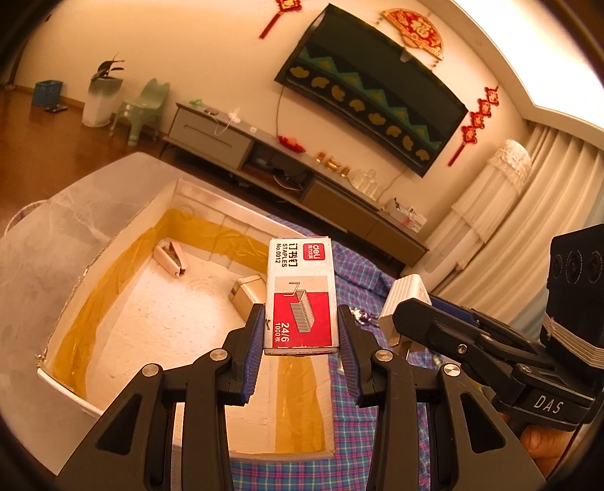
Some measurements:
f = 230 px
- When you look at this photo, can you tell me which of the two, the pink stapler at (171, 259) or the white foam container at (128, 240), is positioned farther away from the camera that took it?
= pink stapler
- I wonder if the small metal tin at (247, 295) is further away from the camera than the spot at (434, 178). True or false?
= false
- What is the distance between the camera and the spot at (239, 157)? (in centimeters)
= 143.7
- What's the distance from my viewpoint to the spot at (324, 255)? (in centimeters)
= 13.3
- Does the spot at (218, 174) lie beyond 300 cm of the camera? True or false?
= false
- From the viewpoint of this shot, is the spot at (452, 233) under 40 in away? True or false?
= false
